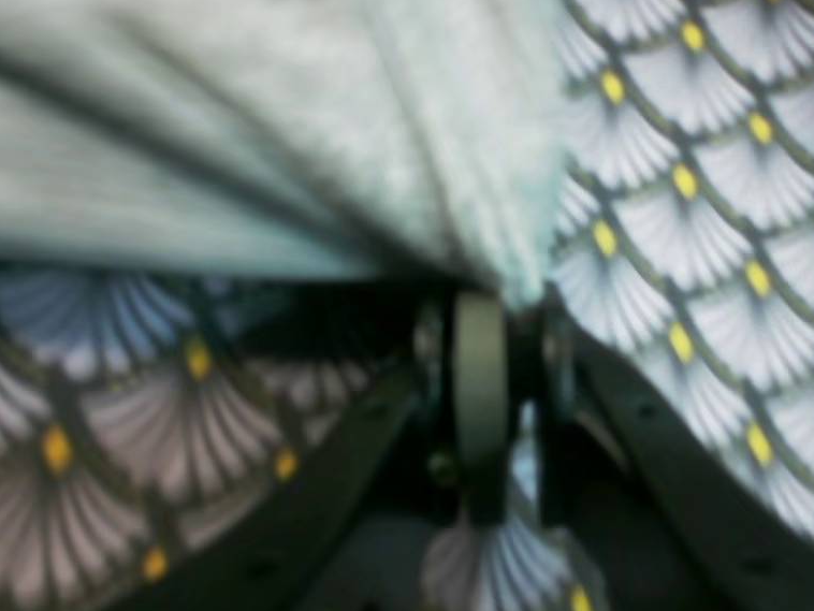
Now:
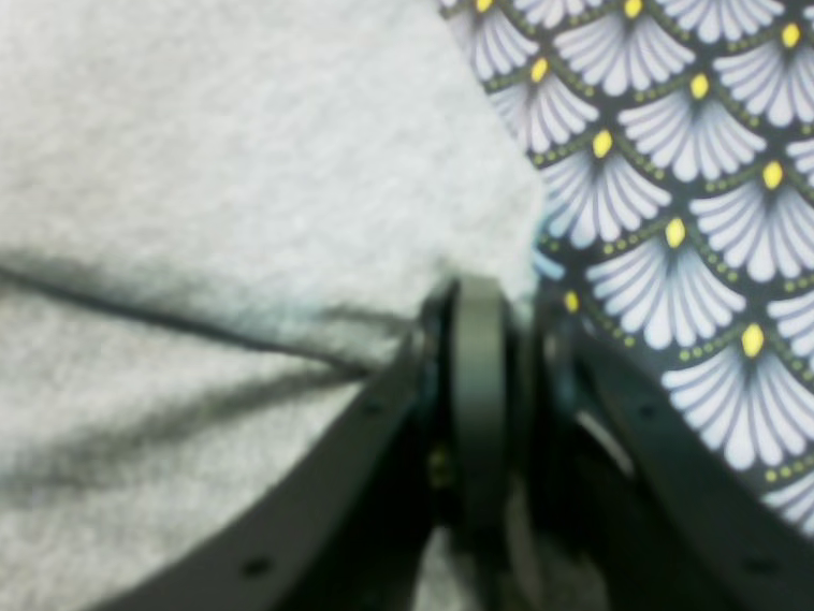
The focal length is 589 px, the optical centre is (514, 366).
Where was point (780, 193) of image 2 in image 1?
out of view
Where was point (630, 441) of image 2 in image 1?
on the gripper
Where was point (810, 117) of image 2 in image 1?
out of view
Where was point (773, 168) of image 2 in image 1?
out of view
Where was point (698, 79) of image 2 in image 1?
out of view
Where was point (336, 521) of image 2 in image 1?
on the gripper
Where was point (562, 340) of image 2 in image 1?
on the gripper
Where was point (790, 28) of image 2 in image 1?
out of view
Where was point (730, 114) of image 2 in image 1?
out of view
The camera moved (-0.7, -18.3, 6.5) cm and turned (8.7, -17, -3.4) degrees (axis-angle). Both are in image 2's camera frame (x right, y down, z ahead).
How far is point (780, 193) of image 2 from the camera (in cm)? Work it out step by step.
In image 1: out of view, so can't triangulate
Estimated depth ≈ 12.5 cm
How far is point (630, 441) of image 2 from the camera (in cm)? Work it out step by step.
In image 1: it moves with the camera, so can't triangulate
Estimated depth ≈ 7.5 cm
